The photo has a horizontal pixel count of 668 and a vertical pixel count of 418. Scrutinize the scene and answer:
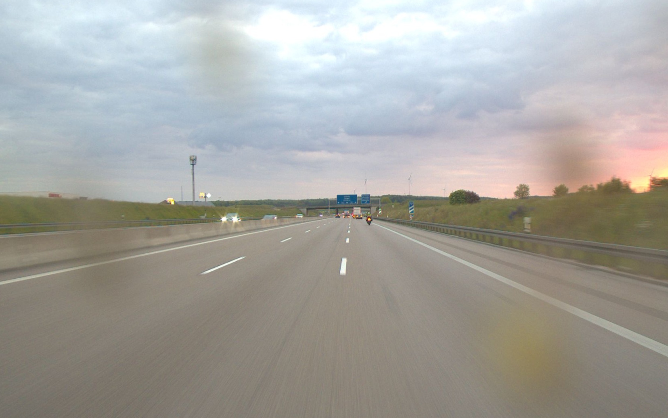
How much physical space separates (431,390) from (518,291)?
760 centimetres

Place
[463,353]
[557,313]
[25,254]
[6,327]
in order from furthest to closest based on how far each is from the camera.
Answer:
1. [25,254]
2. [557,313]
3. [6,327]
4. [463,353]

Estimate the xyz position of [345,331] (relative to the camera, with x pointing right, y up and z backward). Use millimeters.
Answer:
(144, -1482, -8274)

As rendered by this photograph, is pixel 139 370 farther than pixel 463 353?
No

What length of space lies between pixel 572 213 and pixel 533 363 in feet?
85.3

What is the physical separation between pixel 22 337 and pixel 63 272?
869 centimetres

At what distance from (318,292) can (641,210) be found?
15.8 meters

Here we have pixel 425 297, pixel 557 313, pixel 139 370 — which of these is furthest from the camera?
pixel 425 297

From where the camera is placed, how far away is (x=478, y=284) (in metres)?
13.6

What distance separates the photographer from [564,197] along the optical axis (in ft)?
116

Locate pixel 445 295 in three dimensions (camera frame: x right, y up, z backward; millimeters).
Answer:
(2072, -1522, -12044)

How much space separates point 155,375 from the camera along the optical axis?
607cm

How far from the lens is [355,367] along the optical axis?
6375mm

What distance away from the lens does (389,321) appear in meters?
9.09

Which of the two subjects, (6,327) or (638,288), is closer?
(6,327)

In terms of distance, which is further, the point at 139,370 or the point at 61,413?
the point at 139,370

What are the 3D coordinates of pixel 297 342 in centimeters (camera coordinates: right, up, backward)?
(-42, -147, -754)

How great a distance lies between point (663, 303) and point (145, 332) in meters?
8.44

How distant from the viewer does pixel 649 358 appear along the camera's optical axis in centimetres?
670

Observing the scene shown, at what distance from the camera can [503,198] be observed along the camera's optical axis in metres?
50.4

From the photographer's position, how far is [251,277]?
15.2 m

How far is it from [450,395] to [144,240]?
23606mm

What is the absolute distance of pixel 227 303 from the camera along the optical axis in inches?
426
